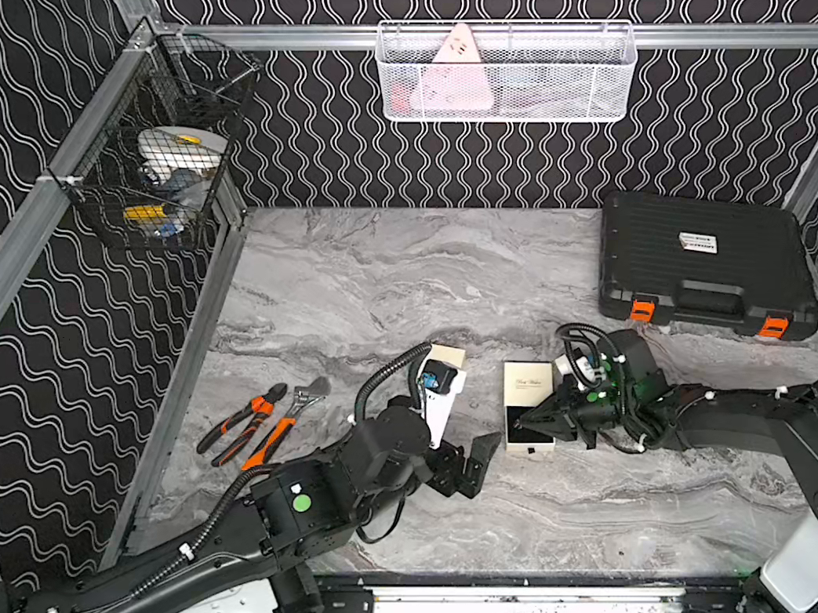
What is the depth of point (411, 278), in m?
1.127
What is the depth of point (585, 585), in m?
0.804
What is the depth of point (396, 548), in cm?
82.3
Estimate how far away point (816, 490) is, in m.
0.497
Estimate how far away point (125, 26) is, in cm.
91.4
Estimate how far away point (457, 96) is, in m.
0.901
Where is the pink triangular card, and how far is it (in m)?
(459, 81), 0.878 m
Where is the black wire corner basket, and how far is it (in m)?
(148, 168), 0.846 m
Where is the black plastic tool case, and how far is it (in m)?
(663, 260), 1.065 m
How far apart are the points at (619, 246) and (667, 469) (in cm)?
40.6
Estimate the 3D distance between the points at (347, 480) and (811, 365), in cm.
82.8
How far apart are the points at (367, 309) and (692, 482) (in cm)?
61.8
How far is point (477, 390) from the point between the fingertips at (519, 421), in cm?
11.7
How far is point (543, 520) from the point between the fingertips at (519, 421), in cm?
14.3
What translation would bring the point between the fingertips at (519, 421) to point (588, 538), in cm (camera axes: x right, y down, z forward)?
9.5, 15.3, -5.0
